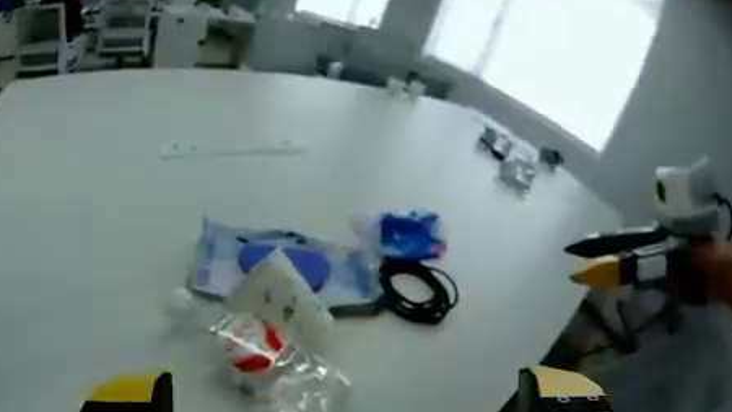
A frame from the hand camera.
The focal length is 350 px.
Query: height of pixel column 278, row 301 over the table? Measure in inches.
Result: 2.5
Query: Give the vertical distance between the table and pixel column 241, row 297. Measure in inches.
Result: 2.4
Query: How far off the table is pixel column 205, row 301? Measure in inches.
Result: 0.0
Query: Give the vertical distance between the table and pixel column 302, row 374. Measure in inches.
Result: 1.8
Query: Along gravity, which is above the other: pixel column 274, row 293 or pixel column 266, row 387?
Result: pixel column 274, row 293
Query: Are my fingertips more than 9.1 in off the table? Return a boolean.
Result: false
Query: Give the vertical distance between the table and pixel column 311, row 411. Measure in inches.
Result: 1.0
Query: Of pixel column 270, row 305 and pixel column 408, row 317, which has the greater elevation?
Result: pixel column 270, row 305
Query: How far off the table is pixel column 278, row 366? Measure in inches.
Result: 2.0
